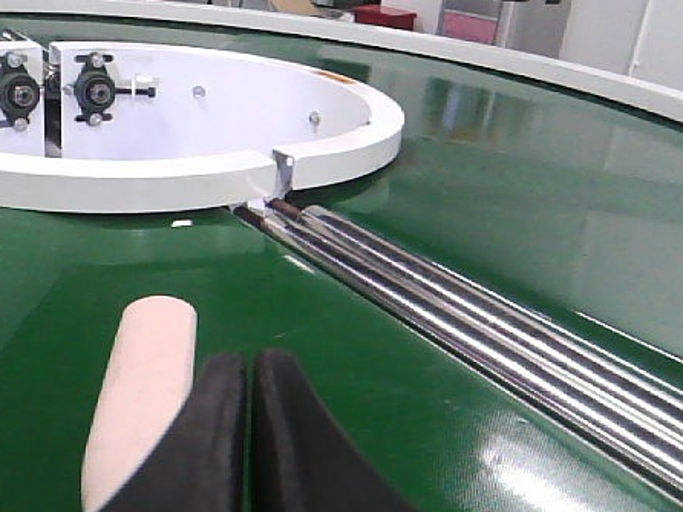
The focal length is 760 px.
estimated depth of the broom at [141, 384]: 12.6 in
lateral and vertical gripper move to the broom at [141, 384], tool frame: Left by 1.7 in; down by 4.3 in
